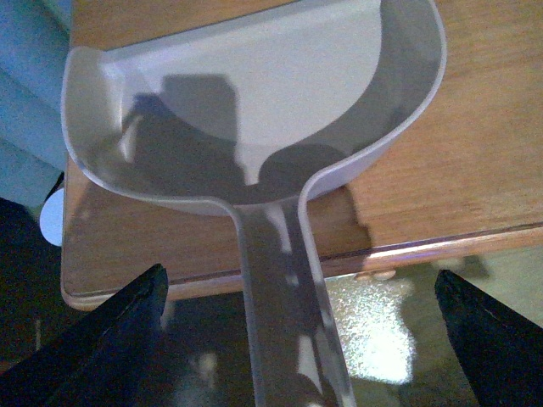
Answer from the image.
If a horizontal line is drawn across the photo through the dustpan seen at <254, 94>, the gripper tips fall below it.
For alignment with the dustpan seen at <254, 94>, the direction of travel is left.
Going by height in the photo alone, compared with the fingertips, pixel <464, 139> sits higher.
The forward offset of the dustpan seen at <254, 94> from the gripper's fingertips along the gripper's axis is 16 cm.
